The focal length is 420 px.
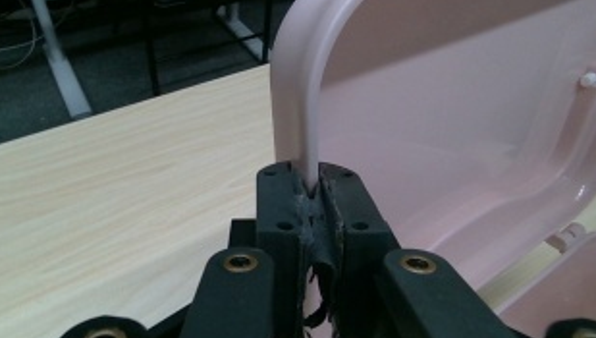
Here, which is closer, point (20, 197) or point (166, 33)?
point (20, 197)

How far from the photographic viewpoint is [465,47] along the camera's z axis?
7.38 inches

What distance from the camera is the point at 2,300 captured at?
0.305 m

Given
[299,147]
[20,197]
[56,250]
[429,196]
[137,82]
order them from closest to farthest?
[299,147], [429,196], [56,250], [20,197], [137,82]

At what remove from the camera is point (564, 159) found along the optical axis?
0.265m

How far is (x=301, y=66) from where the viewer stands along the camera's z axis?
96 mm

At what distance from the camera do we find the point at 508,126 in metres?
0.233

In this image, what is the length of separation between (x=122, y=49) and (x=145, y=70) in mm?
182

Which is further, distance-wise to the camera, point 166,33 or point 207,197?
point 166,33

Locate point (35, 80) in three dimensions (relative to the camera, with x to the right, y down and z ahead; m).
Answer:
(-0.967, -0.328, 1.479)

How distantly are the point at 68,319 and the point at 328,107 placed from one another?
276 millimetres

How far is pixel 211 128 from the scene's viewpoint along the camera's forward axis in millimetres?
470

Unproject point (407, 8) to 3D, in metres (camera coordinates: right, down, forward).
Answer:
(0.039, -0.057, 0.154)

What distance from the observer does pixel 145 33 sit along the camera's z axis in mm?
1225

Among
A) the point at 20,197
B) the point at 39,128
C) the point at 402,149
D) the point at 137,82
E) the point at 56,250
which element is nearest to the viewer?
the point at 402,149

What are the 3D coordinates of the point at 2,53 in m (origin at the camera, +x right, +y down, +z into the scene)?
(-1.163, -0.457, 1.573)

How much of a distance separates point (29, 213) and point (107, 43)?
154.6 cm

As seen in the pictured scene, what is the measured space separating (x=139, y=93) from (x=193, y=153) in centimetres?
118.5

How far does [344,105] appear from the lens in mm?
153

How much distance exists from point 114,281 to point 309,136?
11.39 inches

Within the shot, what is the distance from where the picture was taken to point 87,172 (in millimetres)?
403

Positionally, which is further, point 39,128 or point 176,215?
point 39,128

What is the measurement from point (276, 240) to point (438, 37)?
0.432 ft
